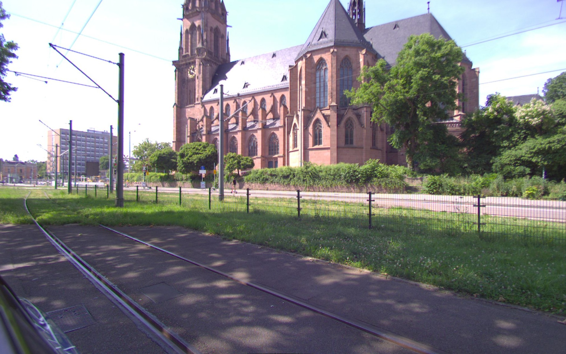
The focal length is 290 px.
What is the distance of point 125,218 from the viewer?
395 inches

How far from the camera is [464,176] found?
31.4 metres

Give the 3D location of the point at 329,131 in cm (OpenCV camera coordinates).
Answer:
(726, -612, 4173)

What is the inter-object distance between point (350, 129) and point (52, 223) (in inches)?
1488

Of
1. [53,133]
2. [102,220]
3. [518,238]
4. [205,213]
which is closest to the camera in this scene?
[518,238]

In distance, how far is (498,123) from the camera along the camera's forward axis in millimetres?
29318

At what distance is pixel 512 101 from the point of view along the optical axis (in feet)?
91.6

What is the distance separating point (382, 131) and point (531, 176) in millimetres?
20722

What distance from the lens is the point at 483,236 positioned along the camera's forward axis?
6501mm

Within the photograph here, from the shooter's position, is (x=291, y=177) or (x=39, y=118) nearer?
(x=39, y=118)

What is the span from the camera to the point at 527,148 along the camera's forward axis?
2586cm

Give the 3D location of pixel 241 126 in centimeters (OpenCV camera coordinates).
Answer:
(-787, -1013, 6180)

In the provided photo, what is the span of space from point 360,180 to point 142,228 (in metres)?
26.1

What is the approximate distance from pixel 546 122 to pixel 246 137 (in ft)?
156

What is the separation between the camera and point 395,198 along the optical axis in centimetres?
2577

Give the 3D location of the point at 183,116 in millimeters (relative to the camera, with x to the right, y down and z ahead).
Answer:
(-25689, -15653, 79233)

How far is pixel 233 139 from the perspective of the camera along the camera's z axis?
64163mm

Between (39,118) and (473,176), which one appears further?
(473,176)

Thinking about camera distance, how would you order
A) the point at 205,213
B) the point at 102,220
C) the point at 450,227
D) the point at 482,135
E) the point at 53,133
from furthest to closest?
the point at 482,135 > the point at 53,133 > the point at 205,213 > the point at 102,220 > the point at 450,227

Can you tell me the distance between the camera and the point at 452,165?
3222 cm

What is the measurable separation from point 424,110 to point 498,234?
26.6 meters

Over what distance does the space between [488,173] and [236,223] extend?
31187mm

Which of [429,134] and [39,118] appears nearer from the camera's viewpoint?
[39,118]
